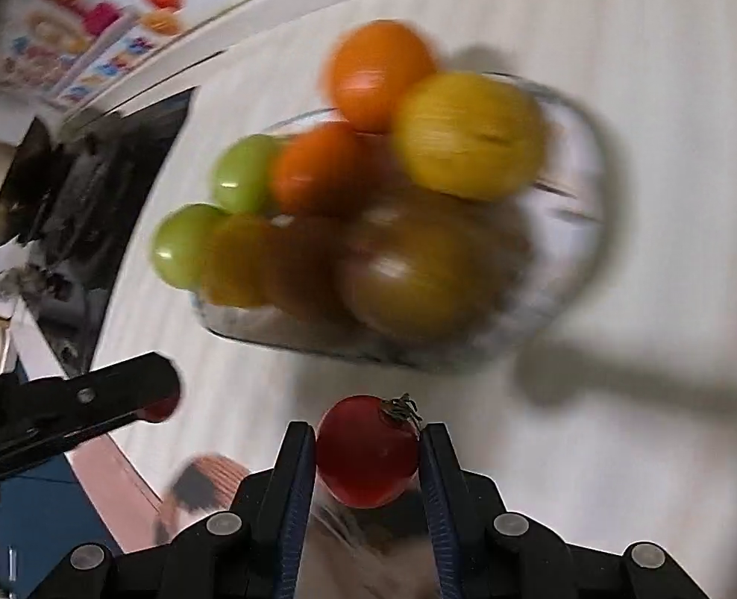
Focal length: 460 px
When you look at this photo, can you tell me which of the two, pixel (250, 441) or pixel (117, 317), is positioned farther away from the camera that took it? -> Pixel (117, 317)
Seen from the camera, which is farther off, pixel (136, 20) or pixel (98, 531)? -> Pixel (98, 531)
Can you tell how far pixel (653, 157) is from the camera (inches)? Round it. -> 7 in
